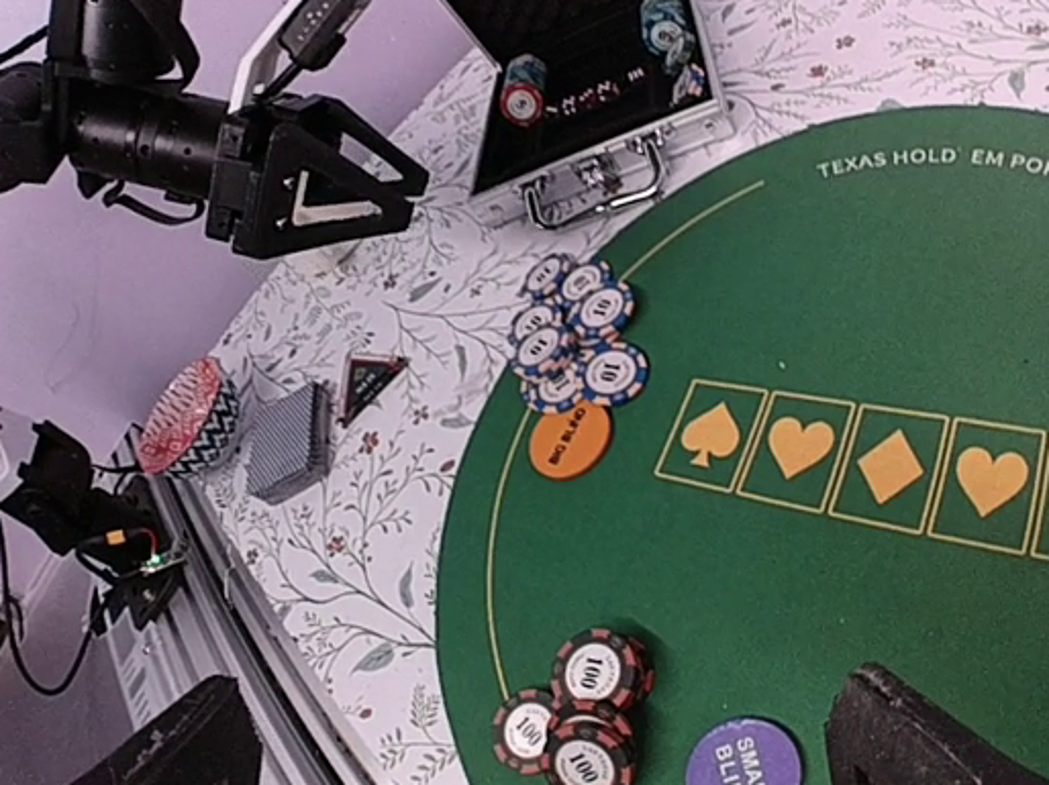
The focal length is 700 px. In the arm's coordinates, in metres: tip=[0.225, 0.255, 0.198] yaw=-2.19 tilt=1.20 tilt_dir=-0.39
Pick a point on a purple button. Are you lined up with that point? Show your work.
Purple button: pixel (745, 769)
Where the gripper would land if lowered straight down: (799, 774)
Error right in the image ≈ -0.020 m
Error up in the image ≈ 0.006 m
Image right, in the arm's axes = (cos(yaw), sin(yaw)) = (cos(-2.19), sin(-2.19)) = (-0.580, -0.814)
Image up, in the arm's axes = (-sin(yaw), cos(yaw)) = (0.814, -0.580)
Move = error right × image right + error up × image up = -0.020 × (-0.580, -0.814) + 0.006 × (0.814, -0.580) = (0.016, 0.013) m
Target = tip + move = (0.225, 0.255) + (0.016, 0.013) = (0.241, 0.268) m
Length of the move = √(0.016² + 0.013²) = 0.021 m
Lined up (within 0.02 m)? 0.021 ≥ 0.02, so no
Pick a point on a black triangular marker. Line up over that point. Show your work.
Black triangular marker: pixel (370, 376)
Where the gripper would land if lowered straight down: (799, 774)
Error right in the image ≈ -0.248 m
Error up in the image ≈ 0.300 m
Image right, in the arm's axes = (cos(yaw), sin(yaw)) = (cos(-2.19), sin(-2.19)) = (-0.580, -0.814)
Image up, in the arm's axes = (-sin(yaw), cos(yaw)) = (0.814, -0.580)
Move = error right × image right + error up × image up = -0.248 × (-0.580, -0.814) + 0.300 × (0.814, -0.580) = (0.388, 0.028) m
Target = tip + move = (0.225, 0.255) + (0.388, 0.028) = (0.613, 0.283) m
Length of the move = √(0.388² + 0.028²) = 0.389 m
Lined up before moving (within 0.02 m)? 0.389 ≥ 0.02, so no
